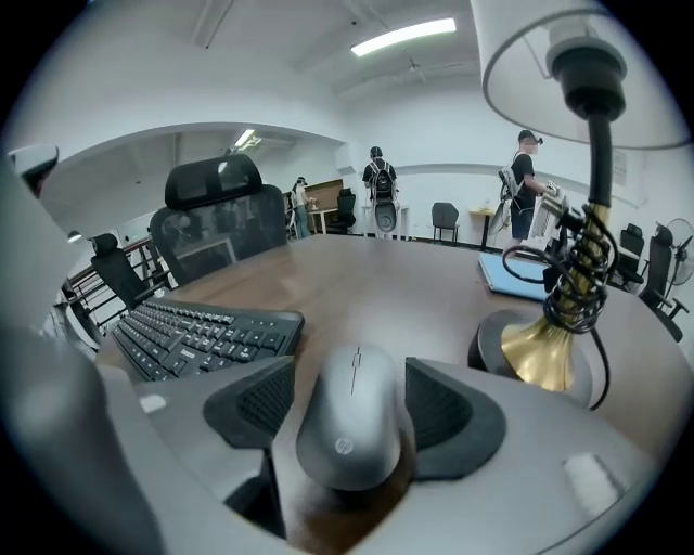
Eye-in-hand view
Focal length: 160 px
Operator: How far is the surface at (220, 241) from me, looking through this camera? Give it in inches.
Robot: Maybe 20.3in.
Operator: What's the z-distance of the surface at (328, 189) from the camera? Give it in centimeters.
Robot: The surface at (328, 189) sits about 419.3cm away.
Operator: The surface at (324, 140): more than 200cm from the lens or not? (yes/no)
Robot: Yes.
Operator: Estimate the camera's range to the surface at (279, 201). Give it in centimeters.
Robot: Somewhere near 62.0cm.
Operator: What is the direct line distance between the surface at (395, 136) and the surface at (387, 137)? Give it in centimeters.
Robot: Approximately 16.1cm.
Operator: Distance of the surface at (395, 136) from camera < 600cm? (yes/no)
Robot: Yes.
